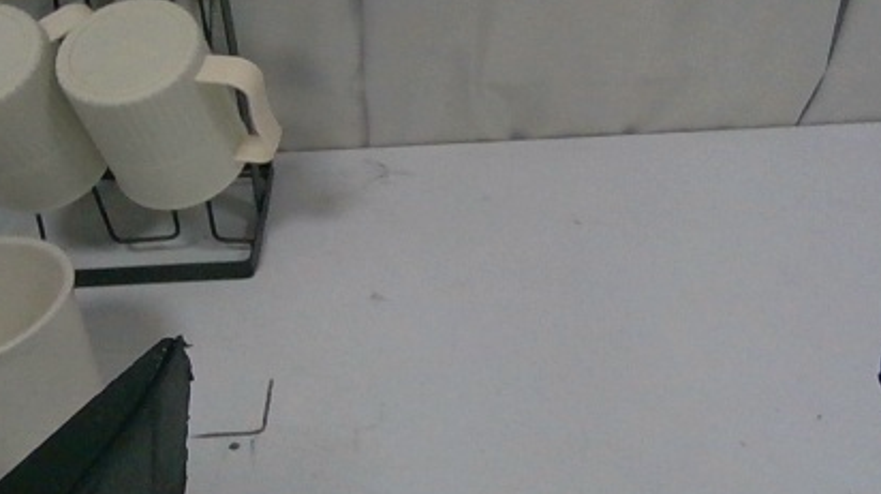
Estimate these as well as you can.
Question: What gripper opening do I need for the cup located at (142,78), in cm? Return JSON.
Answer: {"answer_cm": 8.4}

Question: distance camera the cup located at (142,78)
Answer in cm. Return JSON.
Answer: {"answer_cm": 42.1}

